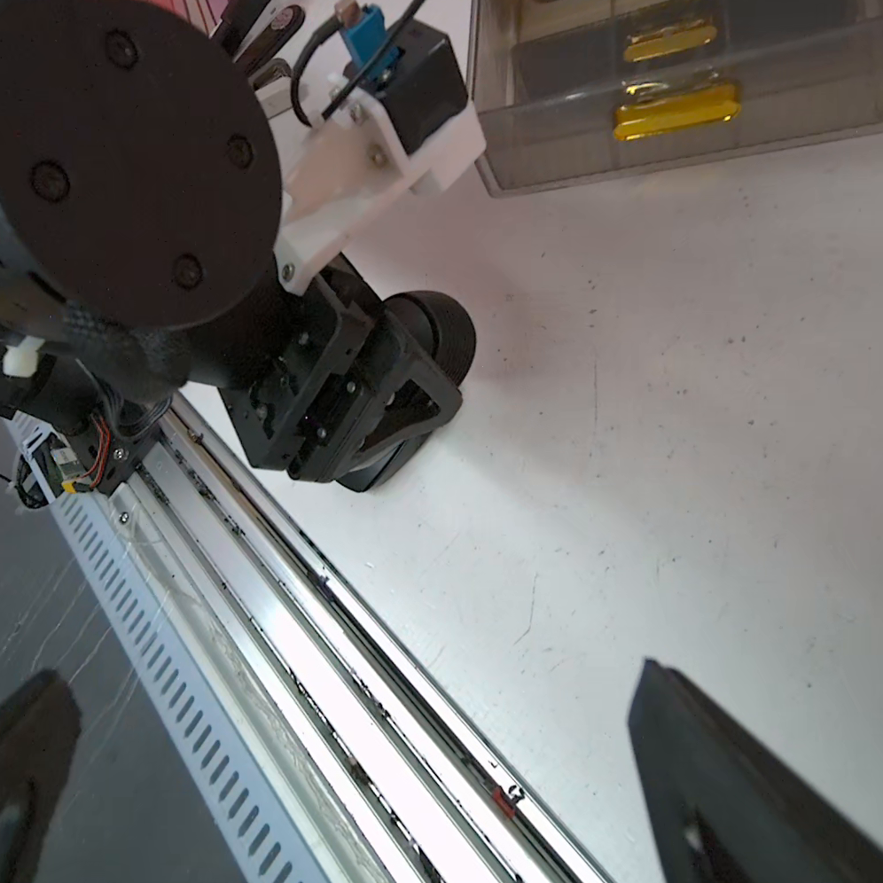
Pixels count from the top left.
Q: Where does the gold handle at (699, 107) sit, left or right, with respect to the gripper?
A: right
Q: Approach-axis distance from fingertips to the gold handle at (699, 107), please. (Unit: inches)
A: 9.0
